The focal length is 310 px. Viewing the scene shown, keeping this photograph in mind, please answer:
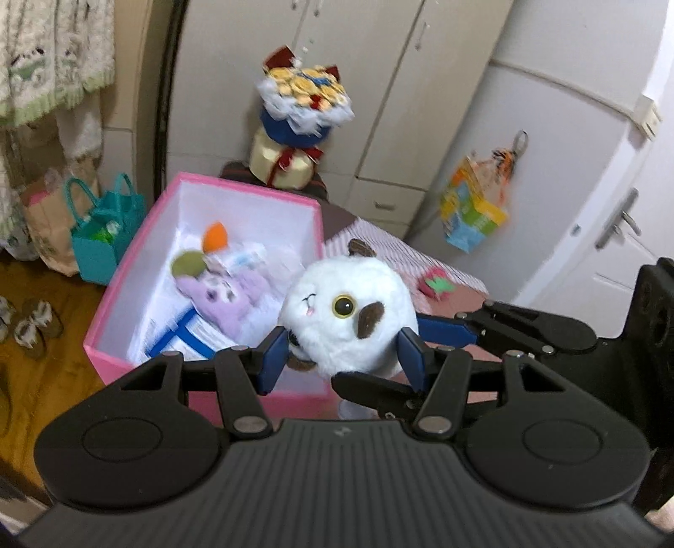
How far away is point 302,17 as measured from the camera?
71.7 centimetres

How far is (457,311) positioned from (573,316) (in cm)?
77.3

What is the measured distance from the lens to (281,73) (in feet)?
2.186

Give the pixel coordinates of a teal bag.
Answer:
[101, 236]

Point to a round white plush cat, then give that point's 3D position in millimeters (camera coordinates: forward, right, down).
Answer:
[349,312], at (143, 4, 24)

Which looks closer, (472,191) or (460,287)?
(460,287)

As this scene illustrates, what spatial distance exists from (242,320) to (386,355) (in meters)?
0.259

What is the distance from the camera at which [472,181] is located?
2.969 feet

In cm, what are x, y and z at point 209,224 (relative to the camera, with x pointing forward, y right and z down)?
(43.3, -19.2, -5.3)

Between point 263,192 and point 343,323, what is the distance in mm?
316

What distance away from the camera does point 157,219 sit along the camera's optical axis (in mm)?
320

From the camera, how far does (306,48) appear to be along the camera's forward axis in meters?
0.764

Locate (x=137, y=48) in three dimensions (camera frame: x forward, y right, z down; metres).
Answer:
(0.693, -0.672, -0.702)

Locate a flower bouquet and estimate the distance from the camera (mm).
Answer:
(303,110), 680 mm

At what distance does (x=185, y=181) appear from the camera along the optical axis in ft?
1.258

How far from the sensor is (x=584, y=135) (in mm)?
595

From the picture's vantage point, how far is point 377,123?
3.378 feet

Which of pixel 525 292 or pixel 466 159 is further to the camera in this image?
pixel 466 159

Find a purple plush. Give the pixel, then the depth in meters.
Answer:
[227, 299], 0.345 meters

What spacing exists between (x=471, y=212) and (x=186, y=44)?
38.76 inches

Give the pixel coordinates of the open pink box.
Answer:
[295,202]

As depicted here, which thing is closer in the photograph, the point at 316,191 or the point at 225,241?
the point at 225,241
